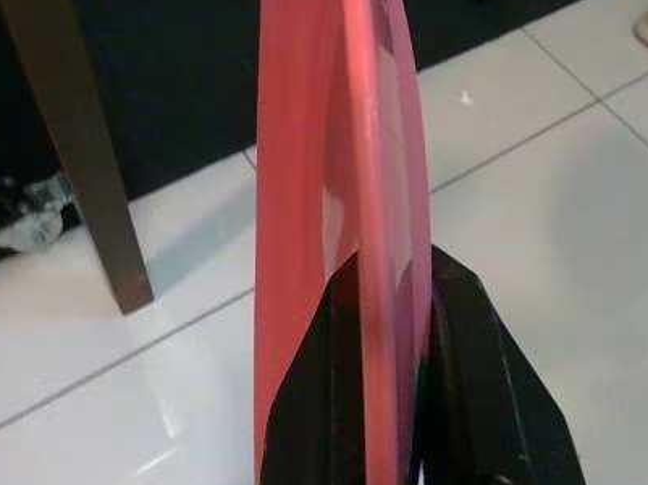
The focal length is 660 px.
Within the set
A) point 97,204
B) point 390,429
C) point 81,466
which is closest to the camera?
point 390,429

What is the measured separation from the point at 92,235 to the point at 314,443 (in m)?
0.572

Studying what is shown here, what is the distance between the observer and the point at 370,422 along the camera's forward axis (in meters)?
0.067

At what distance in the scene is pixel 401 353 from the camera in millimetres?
70

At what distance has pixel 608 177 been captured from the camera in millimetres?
949

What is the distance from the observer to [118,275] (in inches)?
27.00

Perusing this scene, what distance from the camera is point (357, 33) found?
0.206ft

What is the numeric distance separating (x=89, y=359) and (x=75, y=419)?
6.6 cm

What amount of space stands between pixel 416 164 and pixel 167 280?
73.9cm

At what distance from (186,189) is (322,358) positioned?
0.812 meters

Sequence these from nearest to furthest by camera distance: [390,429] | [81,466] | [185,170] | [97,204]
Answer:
1. [390,429]
2. [97,204]
3. [81,466]
4. [185,170]

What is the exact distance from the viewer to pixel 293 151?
173 mm

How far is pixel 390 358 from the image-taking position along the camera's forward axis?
0.066 metres

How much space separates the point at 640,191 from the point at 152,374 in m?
0.721

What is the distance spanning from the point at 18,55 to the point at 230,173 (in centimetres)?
49.3

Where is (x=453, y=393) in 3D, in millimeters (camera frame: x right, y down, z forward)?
(14, 16, 73)

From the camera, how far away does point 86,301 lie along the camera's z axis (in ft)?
2.551

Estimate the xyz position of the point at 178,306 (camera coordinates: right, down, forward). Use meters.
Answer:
(-0.174, 0.075, 0.786)

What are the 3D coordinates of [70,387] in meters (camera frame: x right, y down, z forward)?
(-0.281, 0.159, 0.730)

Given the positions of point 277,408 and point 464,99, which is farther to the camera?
point 464,99

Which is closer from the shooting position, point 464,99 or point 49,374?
point 49,374

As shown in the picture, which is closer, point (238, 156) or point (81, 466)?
point (81, 466)

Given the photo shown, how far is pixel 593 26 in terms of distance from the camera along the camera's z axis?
3.613 feet
